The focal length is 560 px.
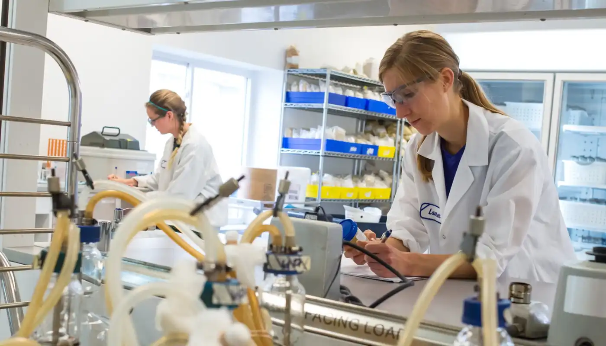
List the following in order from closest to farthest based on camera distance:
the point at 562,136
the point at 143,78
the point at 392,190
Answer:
the point at 143,78 < the point at 562,136 < the point at 392,190

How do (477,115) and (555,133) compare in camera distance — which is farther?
(555,133)

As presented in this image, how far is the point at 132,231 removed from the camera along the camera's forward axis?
0.65m

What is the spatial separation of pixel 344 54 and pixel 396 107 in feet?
15.8

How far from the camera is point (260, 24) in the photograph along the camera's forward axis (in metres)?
1.54

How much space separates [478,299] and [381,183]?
5601 millimetres

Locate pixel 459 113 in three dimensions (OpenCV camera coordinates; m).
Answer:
(0.46, -0.18, 1.66)

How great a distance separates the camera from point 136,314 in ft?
4.15

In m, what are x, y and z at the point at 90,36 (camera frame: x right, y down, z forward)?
(-1.51, -0.97, 4.00)

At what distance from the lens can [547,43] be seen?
525 centimetres

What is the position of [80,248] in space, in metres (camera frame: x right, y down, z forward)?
(-0.32, 0.11, 0.80)

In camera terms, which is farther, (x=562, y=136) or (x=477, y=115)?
(x=562, y=136)

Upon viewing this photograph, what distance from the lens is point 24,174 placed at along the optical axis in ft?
5.36

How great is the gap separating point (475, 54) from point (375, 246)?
467 centimetres

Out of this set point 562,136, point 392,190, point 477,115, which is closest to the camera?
point 477,115

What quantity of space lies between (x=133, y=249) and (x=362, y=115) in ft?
16.4

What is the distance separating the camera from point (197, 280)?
0.59 metres

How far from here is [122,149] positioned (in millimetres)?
3541

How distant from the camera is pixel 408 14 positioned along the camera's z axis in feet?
4.40

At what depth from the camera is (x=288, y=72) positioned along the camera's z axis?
220 inches

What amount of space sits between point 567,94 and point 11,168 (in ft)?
16.3

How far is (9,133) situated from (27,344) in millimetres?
1121

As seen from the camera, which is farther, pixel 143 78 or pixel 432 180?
pixel 143 78
